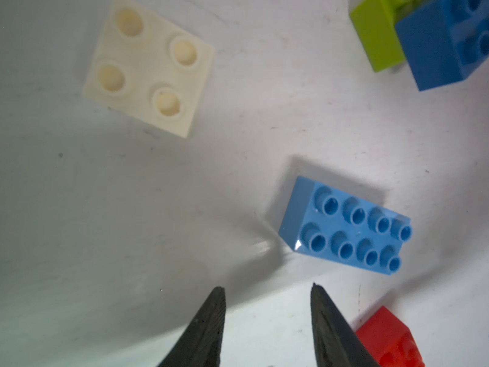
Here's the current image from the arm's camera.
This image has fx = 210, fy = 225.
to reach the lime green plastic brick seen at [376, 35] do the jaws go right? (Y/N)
Y
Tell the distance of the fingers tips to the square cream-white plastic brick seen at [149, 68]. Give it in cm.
~9.7 cm
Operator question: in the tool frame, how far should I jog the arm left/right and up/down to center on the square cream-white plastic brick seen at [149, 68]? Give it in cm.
left 3.9 cm, then up 8.8 cm
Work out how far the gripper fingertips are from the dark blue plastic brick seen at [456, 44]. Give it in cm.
~12.5 cm
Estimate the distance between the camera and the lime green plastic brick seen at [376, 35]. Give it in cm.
~9.9 cm
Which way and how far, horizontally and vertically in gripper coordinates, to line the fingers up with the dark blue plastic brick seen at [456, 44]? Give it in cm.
right 7.3 cm, then up 9.7 cm
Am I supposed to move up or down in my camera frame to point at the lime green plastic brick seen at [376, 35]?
up
